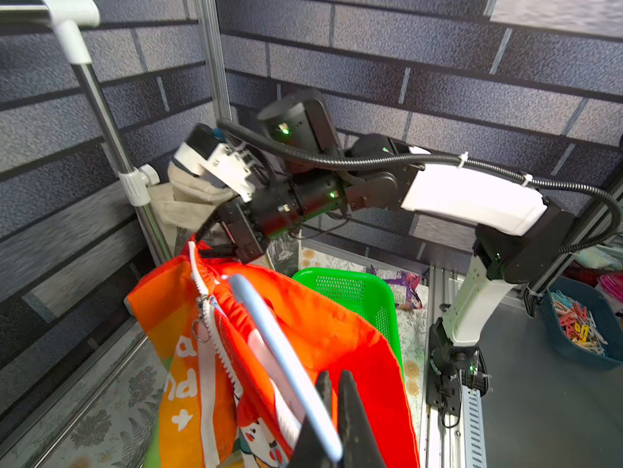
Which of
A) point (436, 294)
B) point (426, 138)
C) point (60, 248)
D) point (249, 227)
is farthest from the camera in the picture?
point (436, 294)

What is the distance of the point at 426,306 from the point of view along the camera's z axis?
739 millimetres

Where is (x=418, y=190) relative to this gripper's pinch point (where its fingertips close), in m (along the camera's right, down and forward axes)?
(0.112, -0.095, 0.189)

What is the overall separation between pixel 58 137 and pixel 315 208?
50.4cm

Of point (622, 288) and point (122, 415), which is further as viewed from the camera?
point (622, 288)

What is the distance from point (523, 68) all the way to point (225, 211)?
0.62 m

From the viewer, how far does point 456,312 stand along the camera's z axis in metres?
0.49

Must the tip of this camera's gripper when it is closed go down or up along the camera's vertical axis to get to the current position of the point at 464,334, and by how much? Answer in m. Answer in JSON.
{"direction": "down", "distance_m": 0.128}

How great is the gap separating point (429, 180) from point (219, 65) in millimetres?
700

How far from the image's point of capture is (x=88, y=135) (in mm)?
536

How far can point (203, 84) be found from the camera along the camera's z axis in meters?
0.74

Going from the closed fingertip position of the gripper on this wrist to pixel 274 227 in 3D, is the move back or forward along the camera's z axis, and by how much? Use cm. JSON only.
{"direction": "forward", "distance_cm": 21.3}

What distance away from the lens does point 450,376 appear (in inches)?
23.06

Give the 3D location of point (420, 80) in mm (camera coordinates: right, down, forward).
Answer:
(246, -321, 569)

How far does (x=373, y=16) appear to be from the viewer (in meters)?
0.54

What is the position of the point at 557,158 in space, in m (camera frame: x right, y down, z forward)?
(0.557, -0.160, 0.552)

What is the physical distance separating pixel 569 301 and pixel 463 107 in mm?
638

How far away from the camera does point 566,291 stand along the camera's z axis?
0.73m

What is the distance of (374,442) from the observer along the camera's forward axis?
0.206 ft

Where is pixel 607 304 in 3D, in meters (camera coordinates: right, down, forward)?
(0.818, 0.182, 0.663)

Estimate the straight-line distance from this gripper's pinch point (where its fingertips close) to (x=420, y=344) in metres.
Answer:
0.66

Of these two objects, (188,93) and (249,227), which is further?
(188,93)

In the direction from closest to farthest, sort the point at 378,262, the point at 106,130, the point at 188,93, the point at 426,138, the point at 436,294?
the point at 106,130 → the point at 426,138 → the point at 188,93 → the point at 436,294 → the point at 378,262

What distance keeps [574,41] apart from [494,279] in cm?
44.9

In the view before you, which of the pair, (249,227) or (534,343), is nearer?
(249,227)

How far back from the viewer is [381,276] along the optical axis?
77.5 centimetres

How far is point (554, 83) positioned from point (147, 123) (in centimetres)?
87.3
